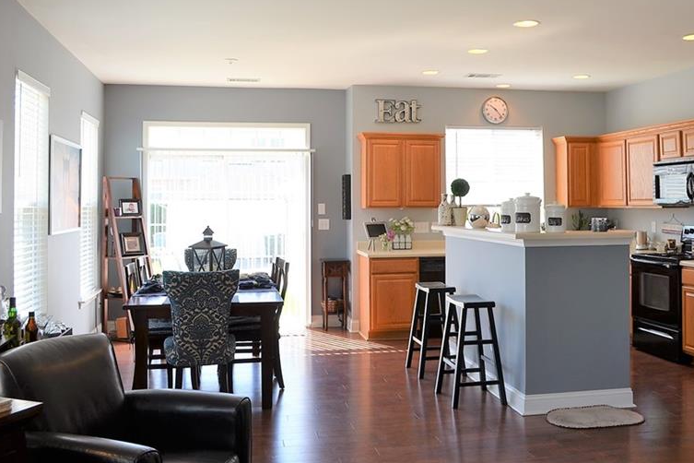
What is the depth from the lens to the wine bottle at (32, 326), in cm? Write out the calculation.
Opposite edges: (31, 311), (31, 342)
Real span across the view ≈ 13.4 cm
Span in pixels = 342 − 311 = 31 px
Focal length ≈ 710 px
Distance from the camera = focal length × real span ÷ span in pixels = 710 × 13.4 ÷ 31 = 306.9 cm
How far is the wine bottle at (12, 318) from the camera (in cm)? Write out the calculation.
Opposite edges: (13, 296), (10, 344)
Real span across the view ≈ 23.8 cm
Span in pixels = √((13 − 10)² + (344 − 296)²) = 48 px
Distance from the camera = focal length × real span ÷ span in pixels = 710 × 23.8 ÷ 48 = 352.0 cm
